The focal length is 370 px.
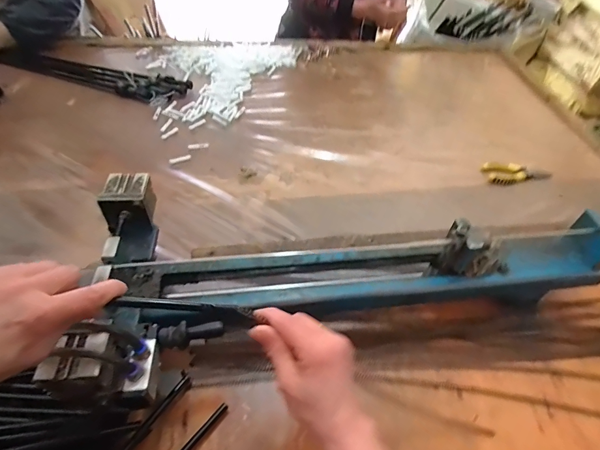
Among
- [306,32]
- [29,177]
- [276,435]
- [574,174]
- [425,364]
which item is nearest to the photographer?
[276,435]

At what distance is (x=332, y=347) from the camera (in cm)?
32.5

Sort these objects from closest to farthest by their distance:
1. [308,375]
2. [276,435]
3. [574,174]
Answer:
[308,375] < [276,435] < [574,174]

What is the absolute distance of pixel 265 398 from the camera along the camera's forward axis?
470 millimetres

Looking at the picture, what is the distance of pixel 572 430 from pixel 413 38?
1.219 metres

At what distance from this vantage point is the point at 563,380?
19.72 inches

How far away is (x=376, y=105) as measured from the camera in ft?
3.166

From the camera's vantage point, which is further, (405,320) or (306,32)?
(306,32)

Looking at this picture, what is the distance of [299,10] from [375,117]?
0.456 m

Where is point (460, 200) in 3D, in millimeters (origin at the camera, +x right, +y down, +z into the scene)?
(344, -52, 760)

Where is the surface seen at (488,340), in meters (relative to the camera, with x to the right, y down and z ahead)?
(0.284, 0.173, 0.536)

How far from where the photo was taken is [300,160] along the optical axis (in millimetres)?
798

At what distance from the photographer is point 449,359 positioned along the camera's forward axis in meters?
0.518

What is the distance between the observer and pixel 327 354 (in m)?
0.318

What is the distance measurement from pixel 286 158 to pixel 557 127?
0.707 m

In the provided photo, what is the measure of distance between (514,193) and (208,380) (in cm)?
71.0

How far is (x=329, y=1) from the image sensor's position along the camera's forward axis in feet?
3.602

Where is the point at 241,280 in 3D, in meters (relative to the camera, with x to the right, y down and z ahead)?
(-0.080, 0.078, 0.518)

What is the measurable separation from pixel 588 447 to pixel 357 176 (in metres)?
0.562

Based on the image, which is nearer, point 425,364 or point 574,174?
point 425,364

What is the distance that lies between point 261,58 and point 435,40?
620 millimetres

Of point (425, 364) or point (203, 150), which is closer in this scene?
point (425, 364)

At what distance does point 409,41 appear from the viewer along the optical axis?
49.97 inches
